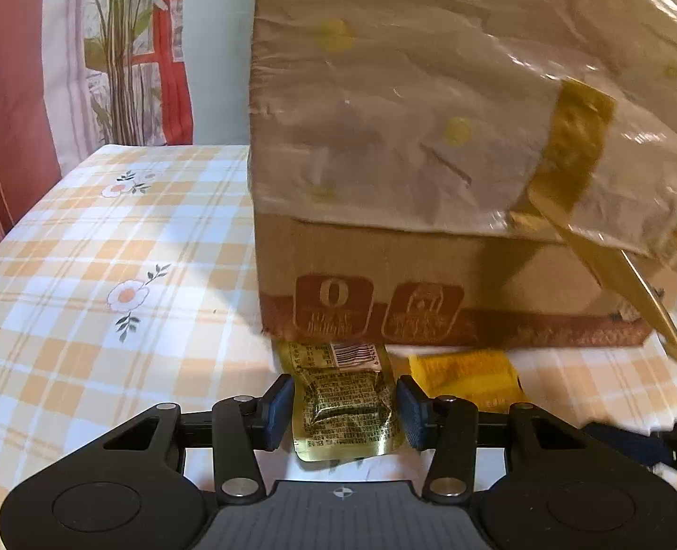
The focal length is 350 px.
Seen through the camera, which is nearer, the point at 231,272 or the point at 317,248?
the point at 317,248

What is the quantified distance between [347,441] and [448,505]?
86mm

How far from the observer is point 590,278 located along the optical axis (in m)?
0.153

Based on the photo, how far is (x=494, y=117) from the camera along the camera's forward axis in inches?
4.06

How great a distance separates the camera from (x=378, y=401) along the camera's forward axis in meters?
0.144

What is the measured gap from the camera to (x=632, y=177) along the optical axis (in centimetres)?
11.1

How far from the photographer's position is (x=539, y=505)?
0.047 m

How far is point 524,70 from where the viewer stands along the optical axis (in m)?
0.090

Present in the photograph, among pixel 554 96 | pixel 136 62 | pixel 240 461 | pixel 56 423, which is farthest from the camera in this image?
pixel 136 62

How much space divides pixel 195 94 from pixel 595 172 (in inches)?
42.82

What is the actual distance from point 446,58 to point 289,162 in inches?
2.51

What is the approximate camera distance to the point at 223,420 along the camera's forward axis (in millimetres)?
85

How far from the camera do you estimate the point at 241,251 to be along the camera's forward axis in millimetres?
246

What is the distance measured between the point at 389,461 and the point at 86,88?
57.8 centimetres

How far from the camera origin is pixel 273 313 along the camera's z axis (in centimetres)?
17.2

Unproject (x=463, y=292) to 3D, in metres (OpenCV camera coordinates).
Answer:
(0.059, 0.008, 0.160)

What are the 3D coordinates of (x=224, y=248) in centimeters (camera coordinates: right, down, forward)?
(-8.2, -2.0, 24.6)

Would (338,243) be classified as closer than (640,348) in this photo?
Yes

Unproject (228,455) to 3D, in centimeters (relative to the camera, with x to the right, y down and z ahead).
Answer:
(-2.5, 4.0, 6.9)

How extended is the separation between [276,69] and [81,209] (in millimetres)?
297

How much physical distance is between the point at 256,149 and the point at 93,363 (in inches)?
5.97

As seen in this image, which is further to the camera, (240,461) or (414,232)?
(414,232)

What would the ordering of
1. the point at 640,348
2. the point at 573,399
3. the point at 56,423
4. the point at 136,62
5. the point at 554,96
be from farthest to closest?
1. the point at 136,62
2. the point at 640,348
3. the point at 573,399
4. the point at 56,423
5. the point at 554,96
